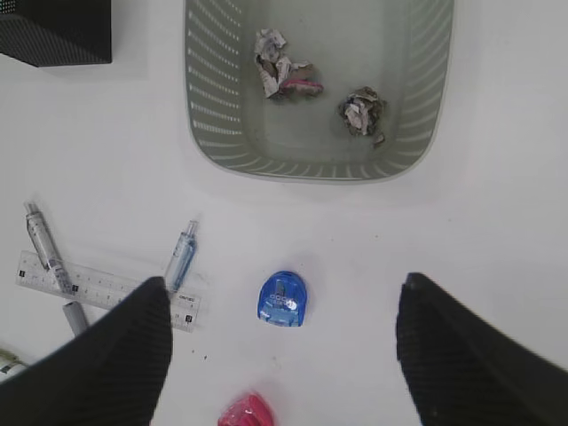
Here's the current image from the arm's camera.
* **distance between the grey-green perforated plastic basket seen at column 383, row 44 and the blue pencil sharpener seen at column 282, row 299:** 20.9 centimetres.
